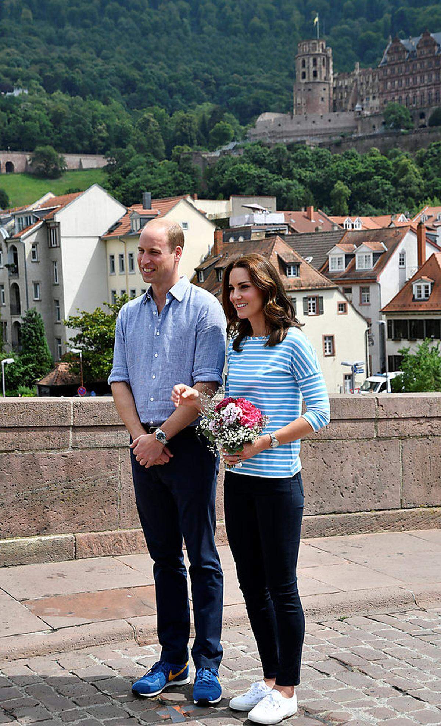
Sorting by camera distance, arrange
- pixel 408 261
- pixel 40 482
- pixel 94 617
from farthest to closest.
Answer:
pixel 408 261, pixel 40 482, pixel 94 617

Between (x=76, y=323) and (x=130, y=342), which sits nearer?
(x=130, y=342)

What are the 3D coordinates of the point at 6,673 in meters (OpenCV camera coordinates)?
(-0.92, 1.34, 4.06)

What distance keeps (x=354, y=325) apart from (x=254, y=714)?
4387cm

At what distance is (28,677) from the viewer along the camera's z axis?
402cm

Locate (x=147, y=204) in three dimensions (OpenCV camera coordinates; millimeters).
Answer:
(-4587, -9987, 59594)

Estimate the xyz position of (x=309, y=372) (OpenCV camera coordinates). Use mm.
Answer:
(342, 37, 3621)

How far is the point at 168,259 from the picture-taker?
3904 mm

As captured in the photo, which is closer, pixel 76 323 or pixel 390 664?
pixel 390 664

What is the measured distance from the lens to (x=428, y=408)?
6.75m

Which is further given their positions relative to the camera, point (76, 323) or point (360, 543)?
point (76, 323)

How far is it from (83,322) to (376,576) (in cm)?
3963

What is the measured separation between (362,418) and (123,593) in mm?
2308

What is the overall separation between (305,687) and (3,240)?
6127 centimetres

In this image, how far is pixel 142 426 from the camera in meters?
3.90

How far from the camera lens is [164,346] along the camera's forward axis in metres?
3.88

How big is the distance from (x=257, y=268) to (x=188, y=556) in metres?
1.21

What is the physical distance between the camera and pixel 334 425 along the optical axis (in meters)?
6.49

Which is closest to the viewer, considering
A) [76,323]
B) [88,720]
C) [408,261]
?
[88,720]

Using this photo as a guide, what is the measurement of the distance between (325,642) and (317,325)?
1643 inches

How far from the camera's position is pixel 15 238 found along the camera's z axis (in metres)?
60.6

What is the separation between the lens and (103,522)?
591cm

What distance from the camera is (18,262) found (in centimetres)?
6194
